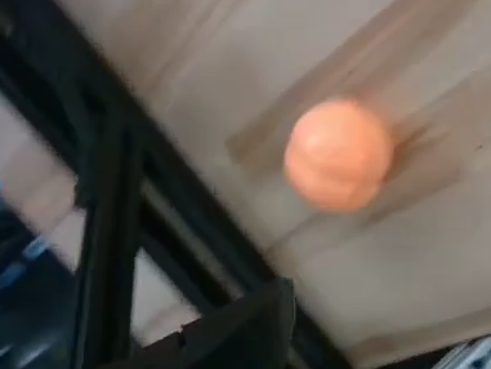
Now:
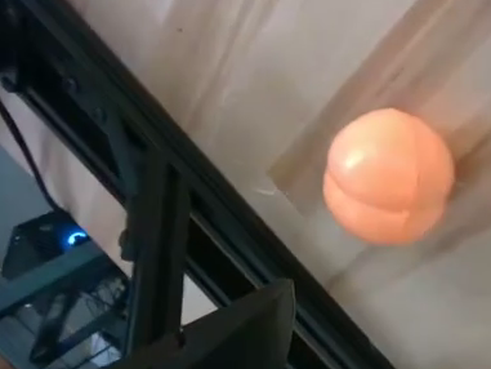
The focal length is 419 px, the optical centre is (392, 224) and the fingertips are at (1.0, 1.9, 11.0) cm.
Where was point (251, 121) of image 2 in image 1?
[213, 96]
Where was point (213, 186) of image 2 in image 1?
[166, 151]
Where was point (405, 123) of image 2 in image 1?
[358, 113]
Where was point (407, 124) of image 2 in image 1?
[360, 114]
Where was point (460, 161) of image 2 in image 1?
[398, 148]
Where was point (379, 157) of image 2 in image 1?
[336, 139]
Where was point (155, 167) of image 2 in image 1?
[112, 128]
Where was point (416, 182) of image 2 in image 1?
[363, 162]
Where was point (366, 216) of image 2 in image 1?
[321, 186]
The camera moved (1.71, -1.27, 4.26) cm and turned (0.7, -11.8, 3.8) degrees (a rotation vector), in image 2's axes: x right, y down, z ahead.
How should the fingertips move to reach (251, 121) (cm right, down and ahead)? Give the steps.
Same point in image 1: (213, 96)
Lens distortion: small
Corrected for the turn = (213, 96) rotated by (-0.7, 11.8, -3.8) degrees = (301, 118)
Disparity in x = 301 - 251 = 50 px
Pixels from centre = 301 - 392 = -91 px
Depth = (focal length * move right - pixels from centre * move ahead) / disparity = (419 * 1.71 - (-91) * 4.26) / 50 = (716.49 - (-387.66)) / 50 = 1104.15 / 50 = 22.1 cm
Right of the camera = (x - centre x) * depth / focal length = (251 - 392) * 22.1 / 419 = -7.4 cm
Down from the camera = (y - centre y) * depth / focal length = (121 - 224) * 22.1 / 419 = -5.4 cm
From the fingertips = (right, down, depth) - fingertips = (-7.4, -5.4, 22.1) - (1.0, 1.9, 11.0) = (-8.4, -7.3, 11.1) cm
Is that point where the fingertips would close? no
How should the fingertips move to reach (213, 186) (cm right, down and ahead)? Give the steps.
Same point in image 1: (166, 151)
Lens distortion: small
Corrected for the turn = (166, 151) rotated by (-0.7, 11.8, -3.8) degrees = (264, 173)
Disparity in x = 264 - 213 = 51 px
Pixels from centre = 264 - 392 = -128 px
Depth = (focal length * move right - pixels from centre * move ahead) / disparity = (419 * 1.71 - (-128) * 4.26) / 51 = (716.49 - (-545.28)) / 51 = 1261.77 / 51 = 24.7 cm
Right of the camera ≈ -10.7 cm
Down from the camera ≈ -2.3 cm
From the fingertips = (right, down, depth) - fingertips = (-10.7, -2.3, 24.7) - (1.0, 1.9, 11.0) = (-11.7, -4.2, 13.7) cm
Is that point where the fingertips would close? no
